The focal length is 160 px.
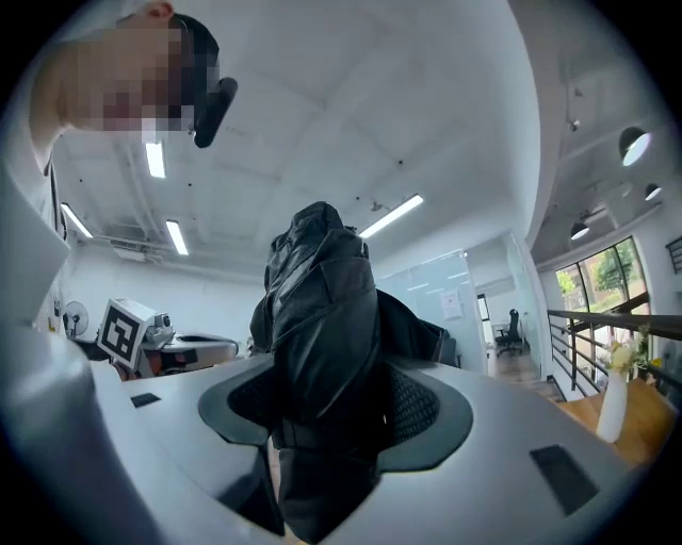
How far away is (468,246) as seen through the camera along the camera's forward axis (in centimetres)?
244.6

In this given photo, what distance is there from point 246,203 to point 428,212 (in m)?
3.847

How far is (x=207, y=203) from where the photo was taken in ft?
8.718

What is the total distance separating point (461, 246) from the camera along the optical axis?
2.542 metres

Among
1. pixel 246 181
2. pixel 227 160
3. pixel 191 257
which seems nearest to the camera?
pixel 227 160

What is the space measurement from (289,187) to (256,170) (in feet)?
2.178

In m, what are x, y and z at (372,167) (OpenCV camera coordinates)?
(0.562, -1.826, 2.437)

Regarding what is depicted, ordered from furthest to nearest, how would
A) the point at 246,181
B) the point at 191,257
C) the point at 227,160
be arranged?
the point at 191,257, the point at 246,181, the point at 227,160

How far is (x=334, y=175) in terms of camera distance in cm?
256.4

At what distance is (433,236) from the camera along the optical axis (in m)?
3.025

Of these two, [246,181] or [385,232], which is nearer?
[246,181]

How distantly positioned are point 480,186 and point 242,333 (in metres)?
6.469

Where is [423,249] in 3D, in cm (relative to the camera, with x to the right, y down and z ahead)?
(177.7, -52.8, 317.4)

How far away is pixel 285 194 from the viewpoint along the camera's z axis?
9.367 feet

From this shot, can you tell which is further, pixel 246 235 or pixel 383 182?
pixel 246 235

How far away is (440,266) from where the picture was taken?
111.76 inches

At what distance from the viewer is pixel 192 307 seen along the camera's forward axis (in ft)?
10.834

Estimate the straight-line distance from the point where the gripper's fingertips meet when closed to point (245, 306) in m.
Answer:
4.945

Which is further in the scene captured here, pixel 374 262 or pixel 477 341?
pixel 374 262

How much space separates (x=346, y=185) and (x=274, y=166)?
4.356ft

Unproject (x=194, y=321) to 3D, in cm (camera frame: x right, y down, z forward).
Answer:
(-371.4, 121.9, 323.5)

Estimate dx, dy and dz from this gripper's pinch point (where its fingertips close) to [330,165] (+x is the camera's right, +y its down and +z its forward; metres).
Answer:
(-0.135, -1.859, 2.270)

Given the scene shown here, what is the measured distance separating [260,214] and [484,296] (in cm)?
701.1

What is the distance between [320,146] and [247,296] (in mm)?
4160

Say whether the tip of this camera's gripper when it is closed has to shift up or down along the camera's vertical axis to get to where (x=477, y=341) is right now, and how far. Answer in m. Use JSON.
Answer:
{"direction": "down", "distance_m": 1.050}

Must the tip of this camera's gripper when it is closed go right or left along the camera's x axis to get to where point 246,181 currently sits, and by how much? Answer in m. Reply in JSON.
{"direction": "left", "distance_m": 1.653}

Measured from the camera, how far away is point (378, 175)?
2.590 metres
